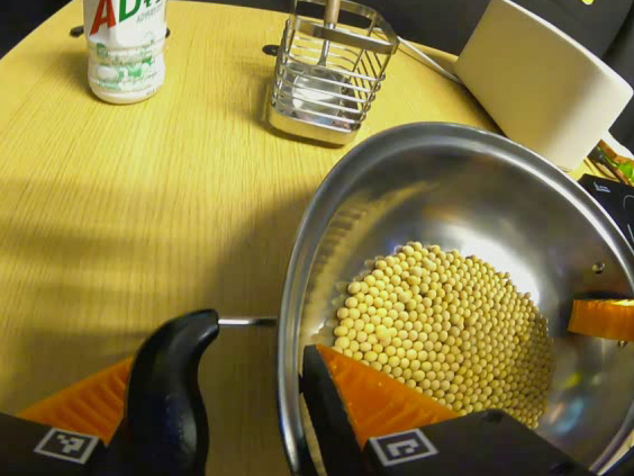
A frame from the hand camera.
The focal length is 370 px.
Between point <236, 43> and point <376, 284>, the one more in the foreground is point <376, 284>.
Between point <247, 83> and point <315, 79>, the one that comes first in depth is point <315, 79>.
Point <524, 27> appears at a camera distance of 31.4 cm.
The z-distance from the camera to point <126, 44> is 18.5 cm.
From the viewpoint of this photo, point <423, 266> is 22.2 cm away.
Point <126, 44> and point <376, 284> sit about 23.5 cm from each other.
